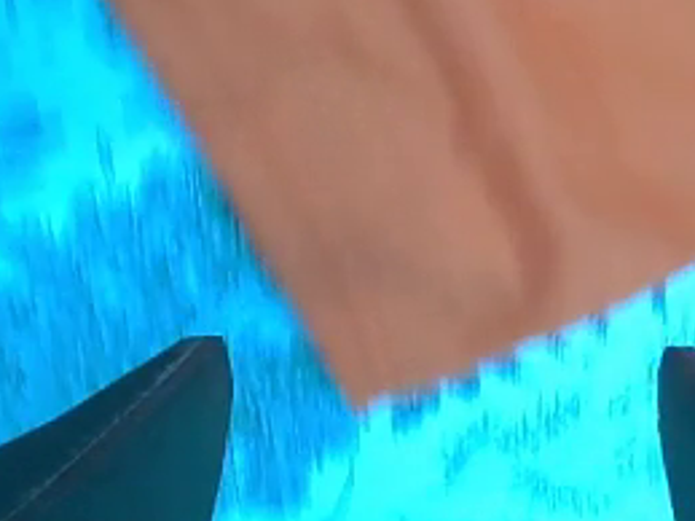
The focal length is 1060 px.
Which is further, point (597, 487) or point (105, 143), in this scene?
point (597, 487)

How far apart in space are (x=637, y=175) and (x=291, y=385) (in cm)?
10.1

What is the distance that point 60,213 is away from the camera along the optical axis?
0.773ft

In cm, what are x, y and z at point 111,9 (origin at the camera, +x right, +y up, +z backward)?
(-4.7, 5.1, -21.8)

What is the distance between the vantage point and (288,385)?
10.64 inches

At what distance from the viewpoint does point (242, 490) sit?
282 millimetres

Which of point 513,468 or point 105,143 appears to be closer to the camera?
point 105,143

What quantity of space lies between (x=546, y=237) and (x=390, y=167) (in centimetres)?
4.2

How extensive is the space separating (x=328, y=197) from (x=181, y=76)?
0.04m

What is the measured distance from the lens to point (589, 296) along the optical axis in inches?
10.06

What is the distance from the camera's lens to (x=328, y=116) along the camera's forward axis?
0.23 metres

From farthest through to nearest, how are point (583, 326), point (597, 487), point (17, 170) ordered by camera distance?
point (597, 487) > point (583, 326) > point (17, 170)

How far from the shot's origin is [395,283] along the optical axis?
24.9cm

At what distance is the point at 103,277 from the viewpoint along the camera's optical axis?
245 mm

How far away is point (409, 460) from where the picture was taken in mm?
291

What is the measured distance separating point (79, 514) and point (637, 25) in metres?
0.19

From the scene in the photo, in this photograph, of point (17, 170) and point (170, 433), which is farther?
point (17, 170)

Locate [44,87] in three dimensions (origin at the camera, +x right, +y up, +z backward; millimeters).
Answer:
(-62, 36, -222)

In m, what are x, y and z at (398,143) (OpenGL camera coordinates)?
(0.012, 0.026, -0.234)

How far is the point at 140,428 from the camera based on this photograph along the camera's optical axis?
0.372 ft

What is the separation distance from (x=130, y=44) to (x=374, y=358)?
0.09 m

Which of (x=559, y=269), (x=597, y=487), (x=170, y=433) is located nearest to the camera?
(x=170, y=433)

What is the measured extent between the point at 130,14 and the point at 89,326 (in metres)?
0.07
